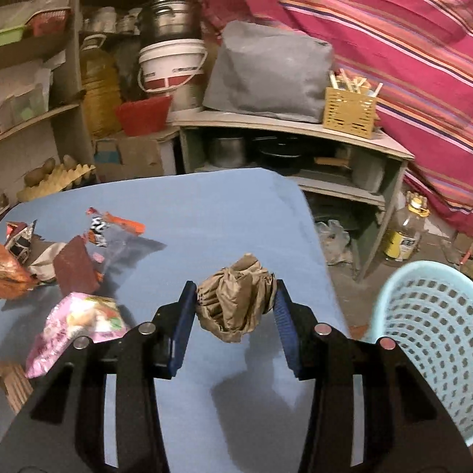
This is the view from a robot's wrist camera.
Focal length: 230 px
[request] If the wrist camera rolled 180 degrees about its lens axis, on which side of the bottle near (405, 233) would the pink wrapper appear, right or left?
[reply] right
[request] Scanning the photo bottom row first and moving up, which gets encountered later, the pink wrapper or the bottle near (405, 233)?
[reply] the bottle
[request] Which item needs a wide doorway for the arm to carry it through, the crumpled brown paper ball or the yellow holder near (350, 107)?
[reply] the yellow holder
[request] Starting from the middle of the photo, should the arm slide left or right to touch the pink wrapper?
[reply] left
[request] If you set aside whichever of the bottle near (405, 233) and the pink wrapper is farther from the camera, is the bottle near (405, 233) what remains?
[reply] no
[request] A gripper sweeps horizontally across the image from the right edge to the left edge. Which does it pass first, the crumpled brown paper ball or the bottle near (405, 233)?
[reply] the bottle
